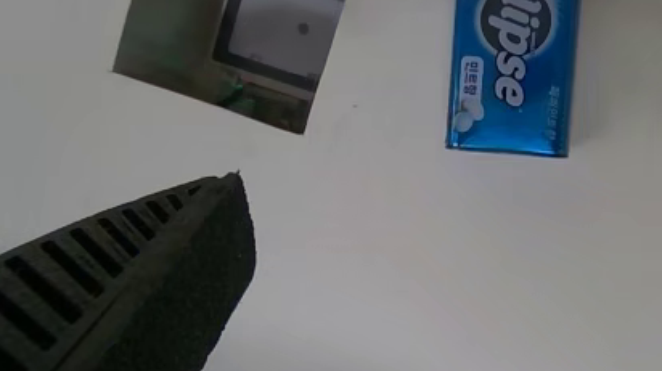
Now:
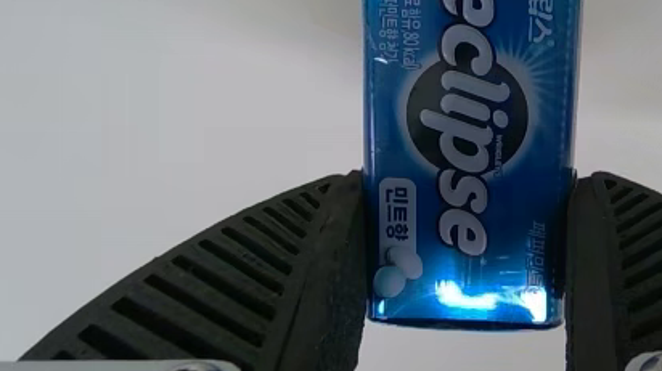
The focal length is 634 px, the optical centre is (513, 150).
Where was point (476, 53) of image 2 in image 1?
moved
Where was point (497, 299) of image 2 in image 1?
moved
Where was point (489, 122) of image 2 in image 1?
moved
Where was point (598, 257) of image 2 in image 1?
on the gripper
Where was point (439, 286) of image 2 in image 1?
moved
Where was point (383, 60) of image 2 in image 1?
moved
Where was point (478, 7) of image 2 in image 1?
moved
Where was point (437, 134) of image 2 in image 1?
moved
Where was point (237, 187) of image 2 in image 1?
out of view
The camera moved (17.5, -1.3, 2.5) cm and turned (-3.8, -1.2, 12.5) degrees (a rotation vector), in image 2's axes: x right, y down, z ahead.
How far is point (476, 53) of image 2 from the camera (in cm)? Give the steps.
In image 1: it moved, so can't triangulate
Depth by eye ≈ 10.4 cm
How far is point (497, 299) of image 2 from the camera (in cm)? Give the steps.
In image 1: it moved, so can't triangulate
Depth by eye ≈ 11.2 cm
